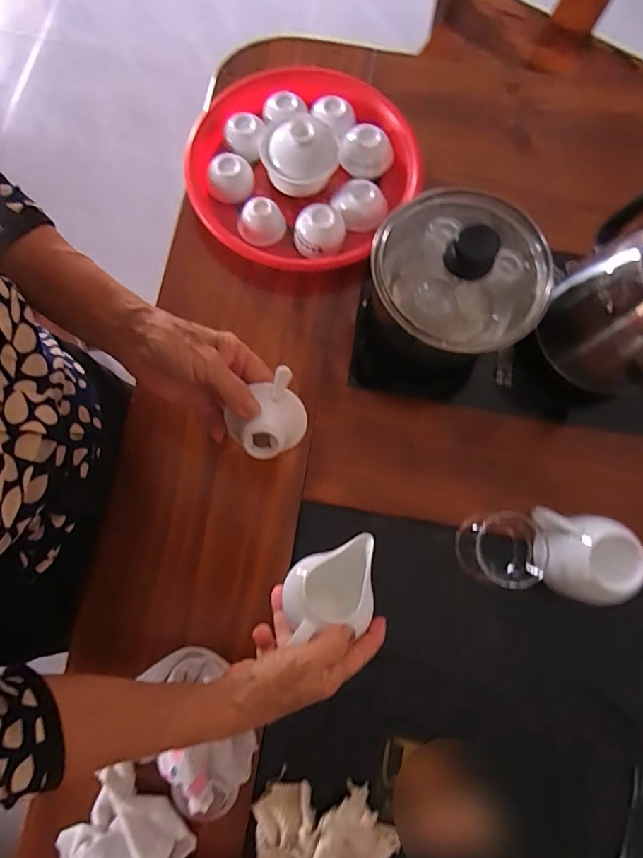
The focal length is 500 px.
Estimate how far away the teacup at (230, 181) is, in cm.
56.0
